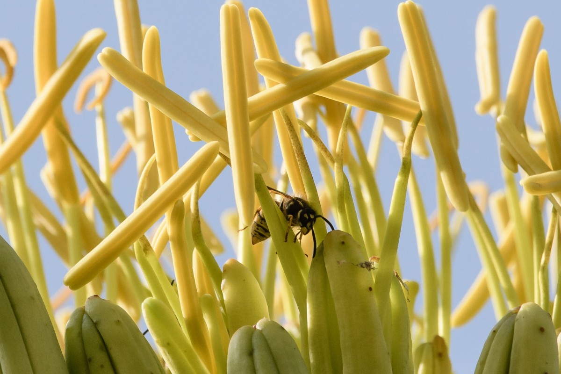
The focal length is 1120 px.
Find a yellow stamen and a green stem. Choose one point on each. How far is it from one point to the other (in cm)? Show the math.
Yellow stamen: at (141, 218), depth ~ 18.3 cm
Green stem: at (394, 227), depth ~ 19.3 cm
Gap in the image plane ~ 4.2 cm
Depth gap = 19.3 - 18.3 = 1.0 cm
Total distance = sqrt(gap in the image plane**2 + depth gap**2) = sqrt(4.2**2 + 1.0**2) = 4.3 cm
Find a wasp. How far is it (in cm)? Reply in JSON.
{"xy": [291, 214], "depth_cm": 20.2}
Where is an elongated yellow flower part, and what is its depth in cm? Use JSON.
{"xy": [238, 128], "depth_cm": 18.3}
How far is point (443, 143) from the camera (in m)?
0.201
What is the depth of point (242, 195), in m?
0.180
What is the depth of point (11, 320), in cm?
17.3
